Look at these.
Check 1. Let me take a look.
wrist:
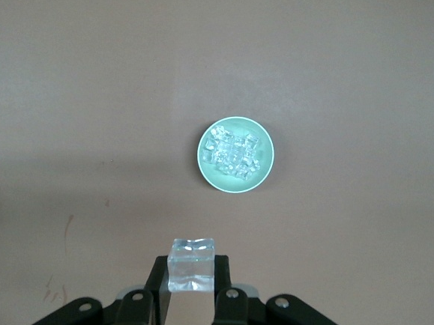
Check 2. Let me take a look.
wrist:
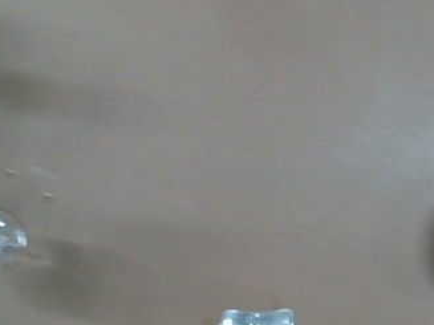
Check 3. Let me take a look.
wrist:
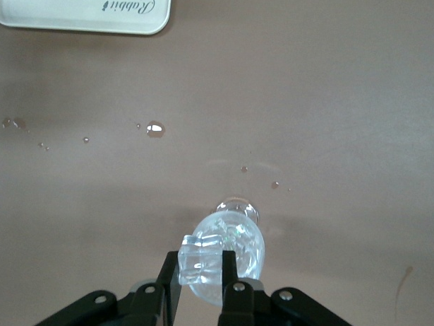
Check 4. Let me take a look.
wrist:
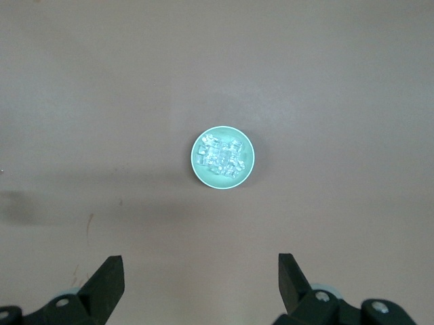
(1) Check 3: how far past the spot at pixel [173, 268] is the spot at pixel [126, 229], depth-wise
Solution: Measured from the camera, the spot at pixel [126, 229] sits behind the spot at pixel [173, 268] by 12.3 inches.
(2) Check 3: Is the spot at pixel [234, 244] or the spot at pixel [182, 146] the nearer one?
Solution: For the spot at pixel [234, 244] versus the spot at pixel [182, 146], closer to the camera is the spot at pixel [234, 244].
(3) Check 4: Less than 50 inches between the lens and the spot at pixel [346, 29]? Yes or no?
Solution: Yes.
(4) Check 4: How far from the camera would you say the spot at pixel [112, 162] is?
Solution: Relative to the camera, the spot at pixel [112, 162] sits at a depth of 23.8 inches.
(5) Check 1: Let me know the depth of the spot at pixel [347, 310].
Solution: The spot at pixel [347, 310] lies at roughly 24.6 inches from the camera.
